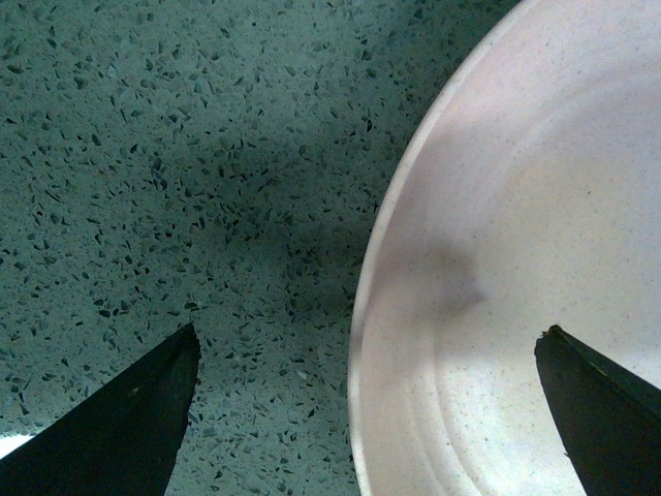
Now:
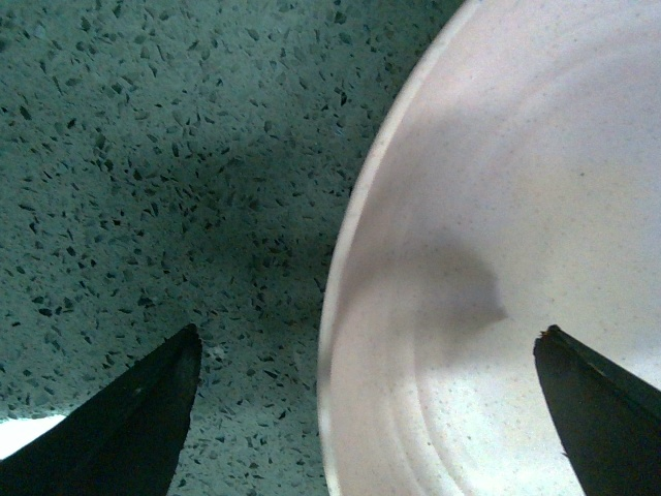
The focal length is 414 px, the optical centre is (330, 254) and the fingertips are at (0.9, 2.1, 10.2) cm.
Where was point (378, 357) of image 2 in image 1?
[401, 360]
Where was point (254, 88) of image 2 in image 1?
[291, 117]
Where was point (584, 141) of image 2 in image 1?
[589, 162]
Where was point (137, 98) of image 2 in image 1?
[190, 126]
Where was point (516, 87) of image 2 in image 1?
[525, 114]
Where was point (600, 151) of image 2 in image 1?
[605, 171]
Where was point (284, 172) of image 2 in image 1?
[316, 190]
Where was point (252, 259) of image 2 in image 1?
[286, 269]
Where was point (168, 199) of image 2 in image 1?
[214, 214]
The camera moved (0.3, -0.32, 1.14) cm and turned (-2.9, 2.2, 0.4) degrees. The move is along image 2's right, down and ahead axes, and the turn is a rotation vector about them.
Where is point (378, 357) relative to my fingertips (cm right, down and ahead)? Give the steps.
In image 1: (401, 360)
Lens distortion: small
Without the rotation = (401, 360) rotated by (2.9, -2.2, -0.4) degrees = (385, 337)
Disparity in y = 337 - 357 = -20 px
Pixels from centre = 337 - 254 = 83 px
Depth = (focal length * move down - pixels from centre * move ahead) / disparity = (414 * (-0.32) - 83 * 1.14) / (-20) = (-132.48 - 94.62) / (-20) = -227.1 / (-20) = 11.4 cm
Right of the camera = (x - centre x) * depth / focal length = (378 - 330) * 11.4 / 414 = 1.3 cm
Down from the camera = (y - centre y) * depth / focal length = (357 - 254) * 11.4 / 414 = 2.8 cm
From the fingertips = (right, down, depth) - fingertips = (1.3, 2.8, 11.4) - (0.9, 2.1, 10.2) = (0.4, 0.7, 1.2) cm
Would closing now pinch that exact spot? maybe
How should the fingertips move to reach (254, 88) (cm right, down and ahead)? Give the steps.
In image 1: (291, 117)
Lens distortion: small
Without the rotation = (291, 117) rotated by (2.9, -2.2, -0.4) degrees = (273, 93)
Disparity in x = 273 - 254 = 19 px
Pixels from centre = 273 - 330 = -57 px
Depth = (focal length * move right - pixels from centre * move ahead) / disparity = (414 * 0.3 - (-57) * 1.14) / 19 = (124.2 - (-64.98)) / 19 = 189.18 / 19 = 10.0 cm
Right of the camera = (x - centre x) * depth / focal length = (254 - 330) * 10.0 / 414 = -1.8 cm
Down from the camera = (y - centre y) * depth / focal length = (88 - 254) * 10.0 / 414 = -4.0 cm
From the fingertips = (right, down, depth) - fingertips = (-1.8, -4.0, 10.0) - (0.9, 2.1, 10.2) = (-2.7, -6.1, -0.2) cm
Would closing now pinch that exact spot? no
